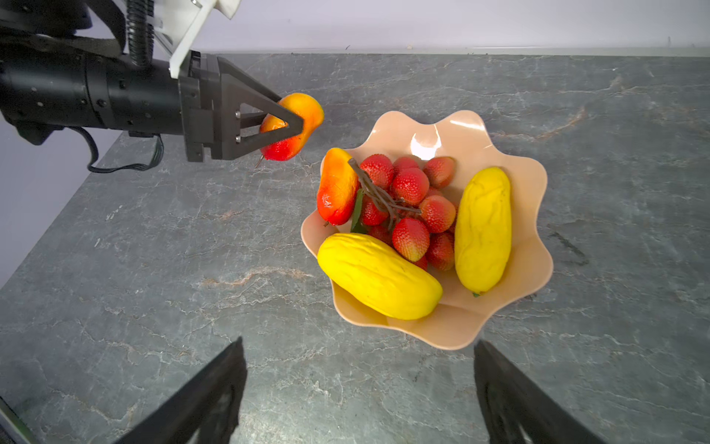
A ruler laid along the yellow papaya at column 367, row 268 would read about 11.5 centimetres.
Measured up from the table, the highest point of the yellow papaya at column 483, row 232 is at 7.6 centimetres.
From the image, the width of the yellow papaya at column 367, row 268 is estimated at 5.3 centimetres.
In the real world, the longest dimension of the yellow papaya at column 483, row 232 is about 11.6 centimetres.
